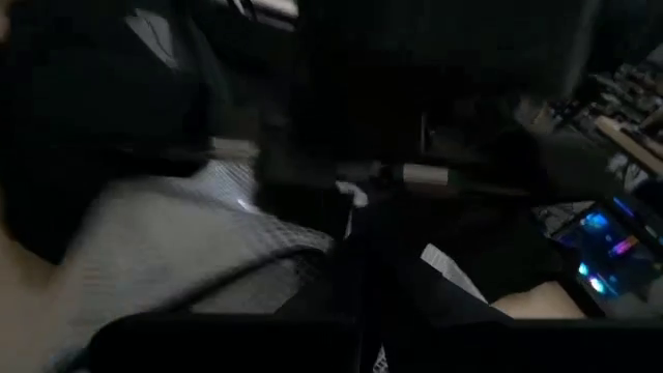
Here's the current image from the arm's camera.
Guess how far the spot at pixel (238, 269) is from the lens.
0.159 meters

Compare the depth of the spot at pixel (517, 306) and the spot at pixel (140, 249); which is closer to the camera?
the spot at pixel (140, 249)

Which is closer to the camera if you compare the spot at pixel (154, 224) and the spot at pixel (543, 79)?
the spot at pixel (543, 79)

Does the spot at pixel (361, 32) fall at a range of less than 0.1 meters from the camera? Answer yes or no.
yes

